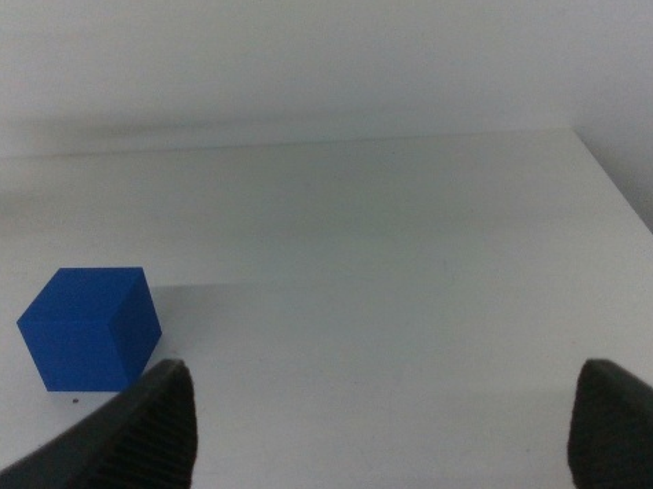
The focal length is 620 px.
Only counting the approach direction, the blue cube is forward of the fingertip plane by 17.9 cm.
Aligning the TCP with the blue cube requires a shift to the left.
